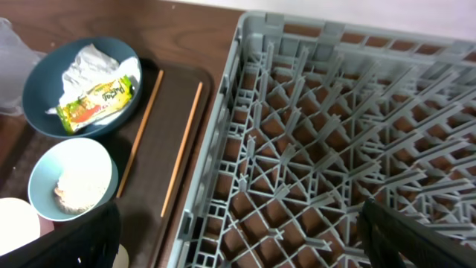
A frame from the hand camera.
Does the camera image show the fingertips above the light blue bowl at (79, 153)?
No
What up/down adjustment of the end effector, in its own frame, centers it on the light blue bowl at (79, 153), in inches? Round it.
5 inches down
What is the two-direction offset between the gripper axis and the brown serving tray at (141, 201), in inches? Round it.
6 inches to the left and 7 inches down
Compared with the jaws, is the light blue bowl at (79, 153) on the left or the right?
Left
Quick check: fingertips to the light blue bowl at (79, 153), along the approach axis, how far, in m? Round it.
0.26 metres
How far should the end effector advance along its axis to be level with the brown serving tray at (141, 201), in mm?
224 millimetres
